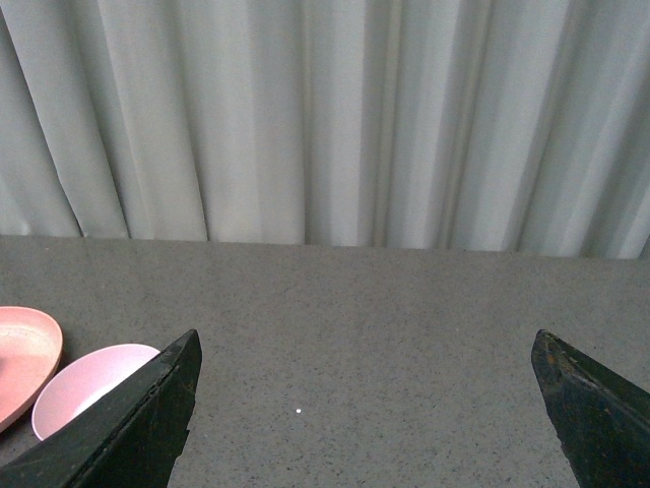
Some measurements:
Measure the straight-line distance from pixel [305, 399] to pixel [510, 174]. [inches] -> 18.9 in
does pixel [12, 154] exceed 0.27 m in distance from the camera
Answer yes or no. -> Yes
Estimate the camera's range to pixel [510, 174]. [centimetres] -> 65.0 cm
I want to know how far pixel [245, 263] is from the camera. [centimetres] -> 65.3 cm
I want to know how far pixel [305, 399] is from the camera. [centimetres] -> 42.7 cm
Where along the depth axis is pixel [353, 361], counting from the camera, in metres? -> 0.474 m
